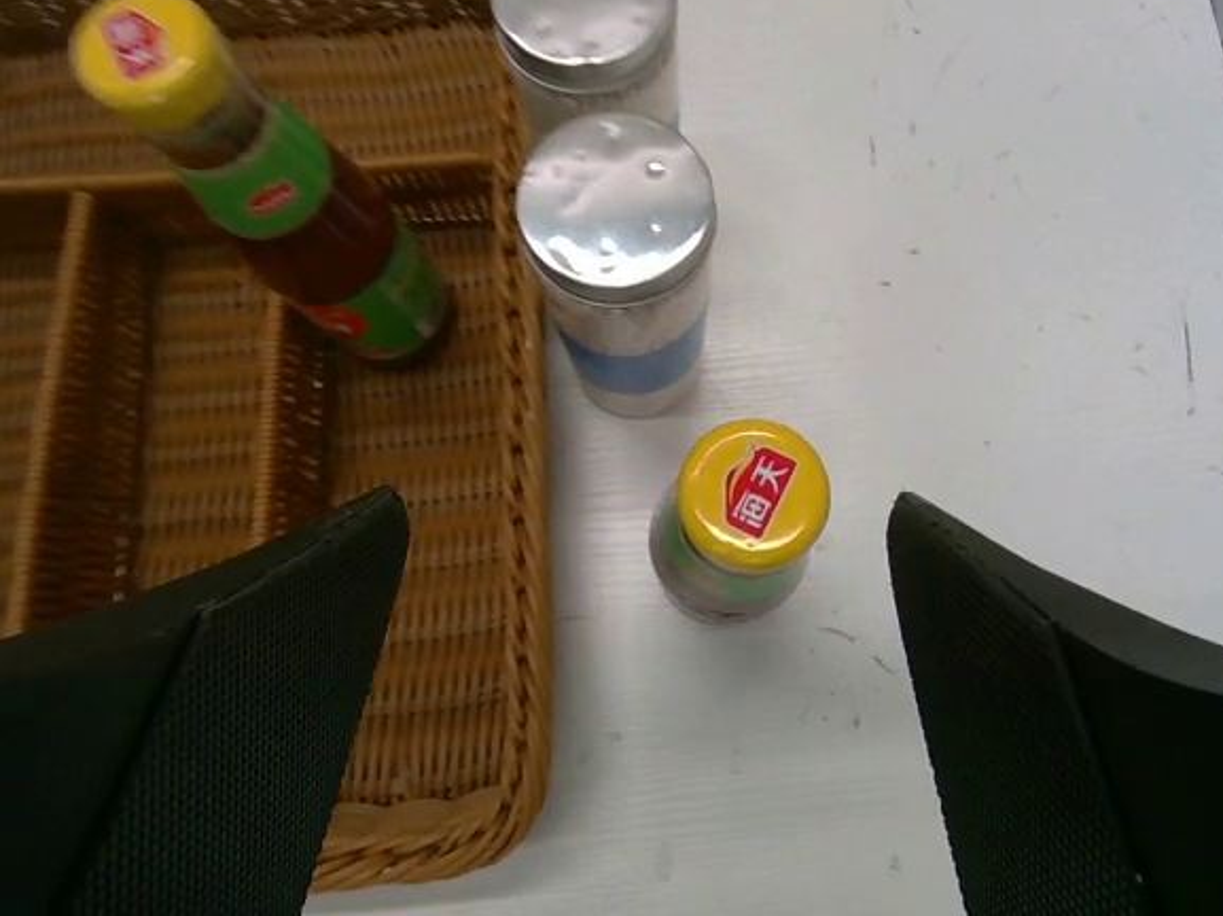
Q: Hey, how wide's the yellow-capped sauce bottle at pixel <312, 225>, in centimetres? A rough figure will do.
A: About 4 cm, judging by the image.
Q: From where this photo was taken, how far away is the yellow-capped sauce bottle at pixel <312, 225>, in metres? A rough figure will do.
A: That's 0.26 m.
